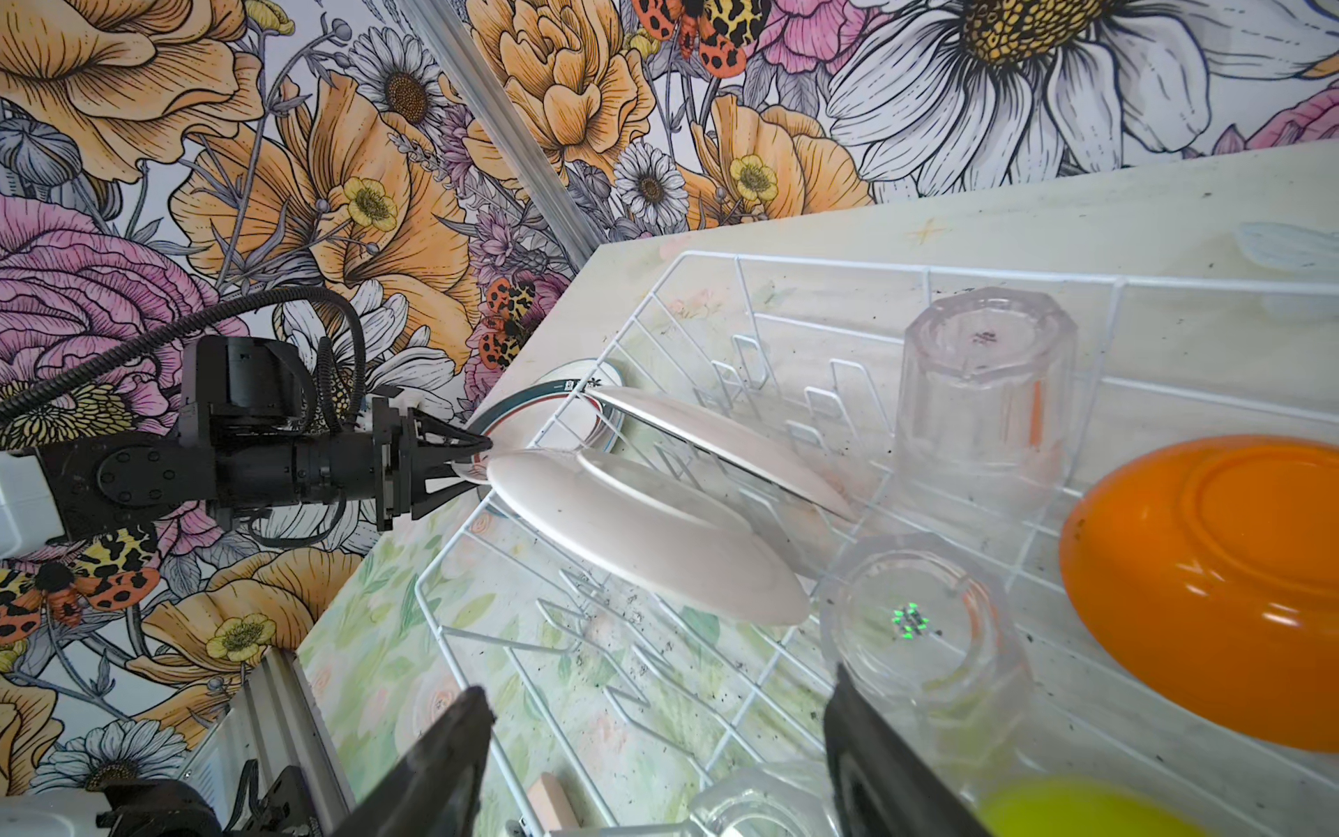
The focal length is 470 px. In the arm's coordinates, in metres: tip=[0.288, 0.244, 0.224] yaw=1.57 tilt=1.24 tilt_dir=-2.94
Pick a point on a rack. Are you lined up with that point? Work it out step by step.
Rack: pixel (625, 684)
Spot straight below the gripper: (793, 781)
Gap right in the picture ≈ -0.144 m
Gap up in the picture ≈ 0.077 m
Picture right, in the arm's axes = (cos(yaw), sin(yaw)) = (cos(1.57), sin(1.57)) = (0.001, 1.000)
Picture up, in the arm's axes = (-sin(yaw), cos(yaw)) = (-1.000, 0.001)
Move = gap right × picture right + gap up × picture up = -0.144 × (0.001, 1.000) + 0.077 × (-1.000, 0.001) = (-0.077, -0.144) m
New position = tip + move = (0.288, 0.244) + (-0.077, -0.144) = (0.211, 0.100) m
Length of the move = √((-0.077)² + (-0.144)²) = 0.163 m
Lined up (within 0.02 m)? 0.163 ≥ 0.02, so no
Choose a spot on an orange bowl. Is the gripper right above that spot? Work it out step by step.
Orange bowl: pixel (1201, 538)
Spot straight below the gripper: (793, 781)
Gap right in the picture ≈ 0.153 m
Gap up in the picture ≈ 0.062 m
Picture right, in the arm's axes = (cos(yaw), sin(yaw)) = (cos(1.57), sin(1.57)) = (0.001, 1.000)
Picture up, in the arm's axes = (-sin(yaw), cos(yaw)) = (-1.000, 0.001)
Move = gap right × picture right + gap up × picture up = 0.153 × (0.001, 1.000) + 0.062 × (-1.000, 0.001) = (-0.062, 0.153) m
New position = tip + move = (0.288, 0.244) + (-0.062, 0.153) = (0.226, 0.397) m
Length of the move = √((-0.062)² + 0.153²) = 0.165 m
Lined up (within 0.02 m)? 0.165 ≥ 0.02, so no
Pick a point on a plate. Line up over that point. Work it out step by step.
Plate: pixel (657, 533)
Spot straight below the gripper: (793, 781)
Gap right in the picture ≈ -0.036 m
Gap up in the picture ≈ 0.085 m
Picture right, in the arm's axes = (cos(yaw), sin(yaw)) = (cos(1.57), sin(1.57)) = (0.001, 1.000)
Picture up, in the arm's axes = (-sin(yaw), cos(yaw)) = (-1.000, 0.001)
Move = gap right × picture right + gap up × picture up = -0.036 × (0.001, 1.000) + 0.085 × (-1.000, 0.001) = (-0.085, -0.036) m
New position = tip + move = (0.288, 0.244) + (-0.085, -0.036) = (0.203, 0.208) m
Length of the move = √((-0.085)² + (-0.036)²) = 0.092 m
Lined up to begin with (within 0.02 m)? 0.092 ≥ 0.02, so no
